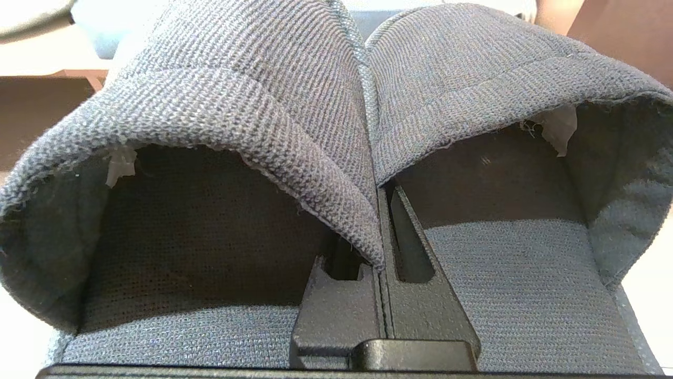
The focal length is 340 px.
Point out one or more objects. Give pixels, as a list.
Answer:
- slippers (337, 105)

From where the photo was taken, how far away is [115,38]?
0.556 m

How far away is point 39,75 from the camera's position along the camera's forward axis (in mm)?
584
